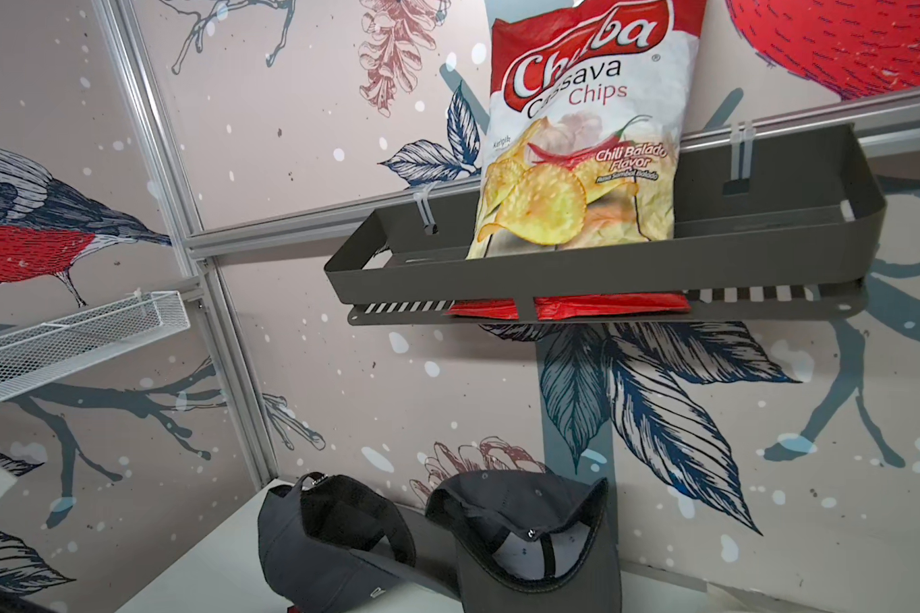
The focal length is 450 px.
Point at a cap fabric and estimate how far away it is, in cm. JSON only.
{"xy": [532, 525], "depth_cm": 53.6}
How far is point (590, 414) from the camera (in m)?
0.550
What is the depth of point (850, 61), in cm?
34.2
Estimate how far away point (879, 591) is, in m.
0.442
